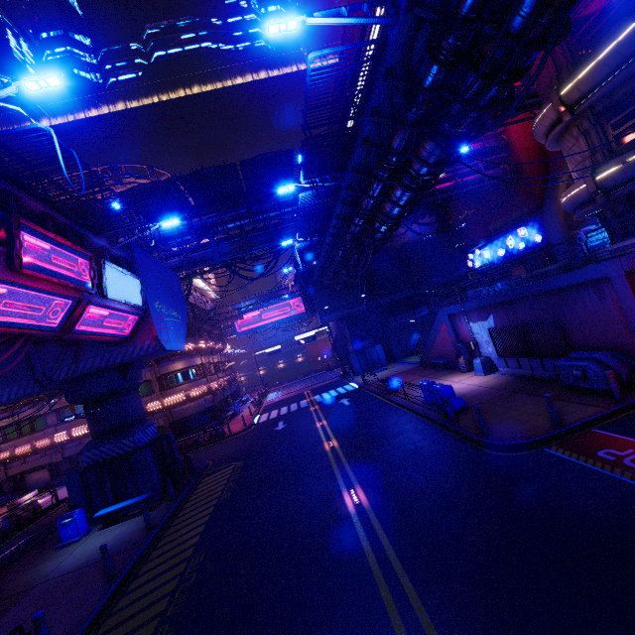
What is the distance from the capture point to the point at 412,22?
26.8 feet

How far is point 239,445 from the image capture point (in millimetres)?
23203

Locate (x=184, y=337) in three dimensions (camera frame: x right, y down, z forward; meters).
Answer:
(-8.81, 1.34, 20.97)

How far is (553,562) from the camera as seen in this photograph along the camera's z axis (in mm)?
6012

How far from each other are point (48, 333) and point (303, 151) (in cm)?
1132

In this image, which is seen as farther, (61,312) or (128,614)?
(61,312)

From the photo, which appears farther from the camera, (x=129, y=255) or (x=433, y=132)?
(x=129, y=255)

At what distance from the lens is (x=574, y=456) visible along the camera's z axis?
8977 mm

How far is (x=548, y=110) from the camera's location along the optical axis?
17.0 meters

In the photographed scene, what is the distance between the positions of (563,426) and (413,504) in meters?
5.77

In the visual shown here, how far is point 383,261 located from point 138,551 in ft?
117

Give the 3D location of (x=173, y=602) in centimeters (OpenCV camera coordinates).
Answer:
(-383, 756, 841)

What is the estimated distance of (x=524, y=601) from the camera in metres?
5.45

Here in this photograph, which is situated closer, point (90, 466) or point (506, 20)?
point (506, 20)

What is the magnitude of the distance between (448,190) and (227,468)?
93.9 feet

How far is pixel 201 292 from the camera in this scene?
43.2 m

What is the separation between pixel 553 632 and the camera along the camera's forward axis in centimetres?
486

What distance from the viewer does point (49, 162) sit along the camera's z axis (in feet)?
30.3

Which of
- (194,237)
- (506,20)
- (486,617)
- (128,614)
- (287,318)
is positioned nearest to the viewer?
(486,617)

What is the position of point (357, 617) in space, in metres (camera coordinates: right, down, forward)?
(0.78, 5.86, 6.20)

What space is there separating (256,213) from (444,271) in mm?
24757

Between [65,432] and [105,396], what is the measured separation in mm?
18530

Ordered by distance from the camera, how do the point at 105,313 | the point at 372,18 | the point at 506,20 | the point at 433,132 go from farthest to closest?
1. the point at 105,313
2. the point at 433,132
3. the point at 372,18
4. the point at 506,20
